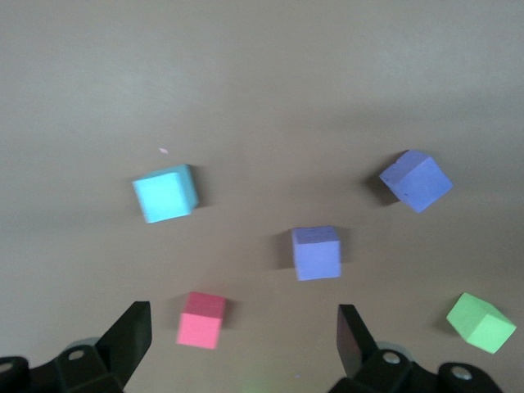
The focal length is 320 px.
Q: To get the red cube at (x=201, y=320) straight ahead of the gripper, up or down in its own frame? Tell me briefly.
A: Go down.
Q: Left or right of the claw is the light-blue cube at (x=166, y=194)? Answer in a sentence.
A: To center on the light-blue cube at (x=166, y=194), the arm must translate left.
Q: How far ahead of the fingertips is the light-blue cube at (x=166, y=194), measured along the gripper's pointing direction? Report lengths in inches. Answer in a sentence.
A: In the gripper's forward direction, the gap from the tips to the light-blue cube at (x=166, y=194) measures 10.5 inches.
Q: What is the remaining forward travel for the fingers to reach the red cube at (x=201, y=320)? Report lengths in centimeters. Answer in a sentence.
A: The fingertips would draw level with the red cube at (x=201, y=320) after a forward move of 31.5 centimeters.
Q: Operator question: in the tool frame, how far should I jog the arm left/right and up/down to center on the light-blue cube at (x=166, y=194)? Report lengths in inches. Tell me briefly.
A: Move the gripper 4.8 inches left and 1.8 inches up.
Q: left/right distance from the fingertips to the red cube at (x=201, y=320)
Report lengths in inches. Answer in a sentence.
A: The sideways correction needed to align the end effector with the red cube at (x=201, y=320) is 3.5 inches left.
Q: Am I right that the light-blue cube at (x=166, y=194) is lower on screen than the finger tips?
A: No.
